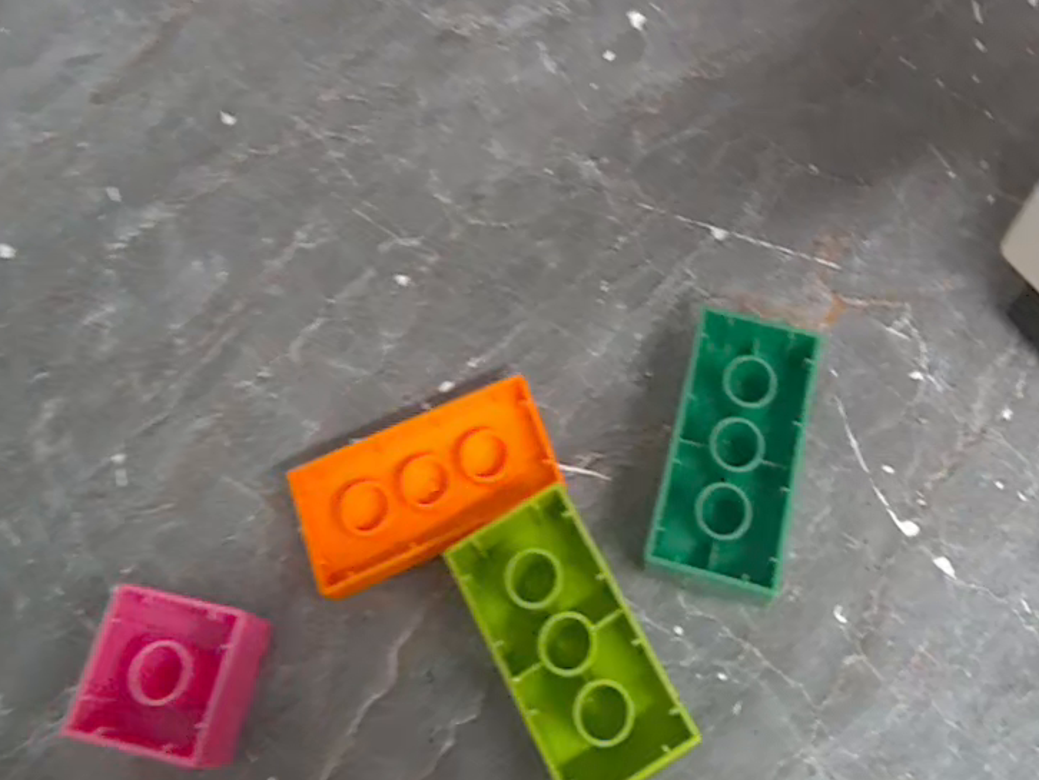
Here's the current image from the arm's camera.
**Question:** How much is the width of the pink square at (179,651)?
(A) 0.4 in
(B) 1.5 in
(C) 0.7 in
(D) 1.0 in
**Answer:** B

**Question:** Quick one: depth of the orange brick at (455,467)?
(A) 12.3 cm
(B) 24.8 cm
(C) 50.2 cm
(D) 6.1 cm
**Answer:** B

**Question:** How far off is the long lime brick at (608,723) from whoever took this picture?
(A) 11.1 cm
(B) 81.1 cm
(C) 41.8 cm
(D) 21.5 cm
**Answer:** D

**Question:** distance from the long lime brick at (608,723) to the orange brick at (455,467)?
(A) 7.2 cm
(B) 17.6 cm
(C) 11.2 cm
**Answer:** A

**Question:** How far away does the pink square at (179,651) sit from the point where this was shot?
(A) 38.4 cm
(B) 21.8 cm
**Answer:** B

